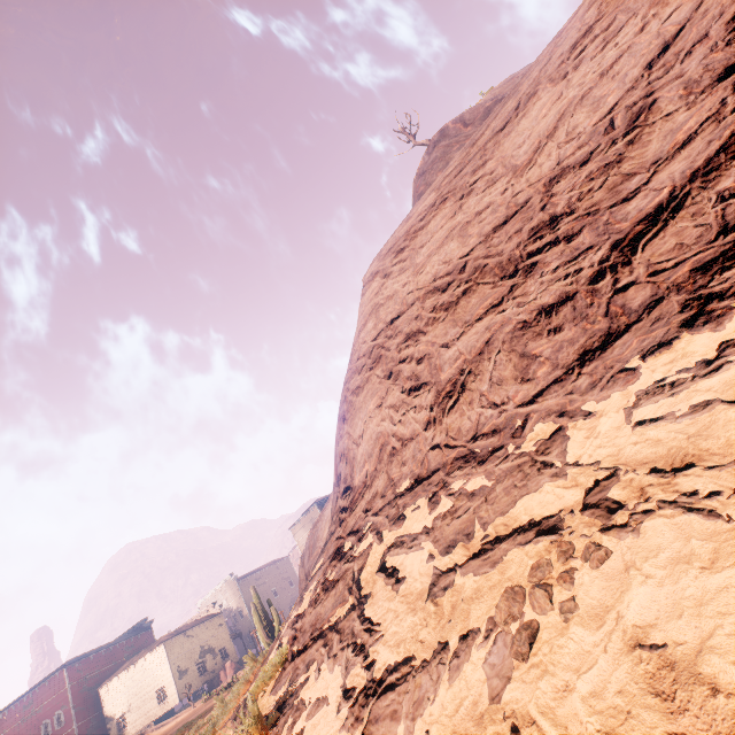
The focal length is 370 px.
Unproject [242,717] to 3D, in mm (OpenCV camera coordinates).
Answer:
(-1205, 3381, 3553)

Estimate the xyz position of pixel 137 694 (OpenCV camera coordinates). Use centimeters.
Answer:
(-2590, 3676, 4134)

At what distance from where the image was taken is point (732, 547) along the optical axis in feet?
4.40

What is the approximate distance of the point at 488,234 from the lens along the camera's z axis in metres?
7.27

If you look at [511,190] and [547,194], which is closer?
[547,194]

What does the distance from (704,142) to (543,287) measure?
2.04 metres

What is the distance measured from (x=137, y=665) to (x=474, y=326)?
5781cm

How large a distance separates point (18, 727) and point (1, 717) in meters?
3.13

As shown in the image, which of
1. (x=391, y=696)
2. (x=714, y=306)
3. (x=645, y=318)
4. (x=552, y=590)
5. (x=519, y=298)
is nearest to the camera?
(x=552, y=590)

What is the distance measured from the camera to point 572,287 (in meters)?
4.39

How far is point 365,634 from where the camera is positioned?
327 cm

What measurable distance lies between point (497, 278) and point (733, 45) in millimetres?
3560

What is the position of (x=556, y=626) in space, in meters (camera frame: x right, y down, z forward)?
(0.89, 1.22, 1.74)

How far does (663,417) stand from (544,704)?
1.75 meters

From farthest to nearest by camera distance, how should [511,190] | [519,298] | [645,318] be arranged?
1. [511,190]
2. [519,298]
3. [645,318]

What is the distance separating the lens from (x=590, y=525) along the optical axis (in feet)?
6.86

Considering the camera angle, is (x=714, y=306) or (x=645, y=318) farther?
(x=645, y=318)

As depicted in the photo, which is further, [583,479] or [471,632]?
[583,479]

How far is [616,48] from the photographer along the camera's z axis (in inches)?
255

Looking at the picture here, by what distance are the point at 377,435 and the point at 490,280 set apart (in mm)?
3513

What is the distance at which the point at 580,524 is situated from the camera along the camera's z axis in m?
2.12

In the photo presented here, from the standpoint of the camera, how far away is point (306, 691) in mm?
3512

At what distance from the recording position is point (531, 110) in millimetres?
8500
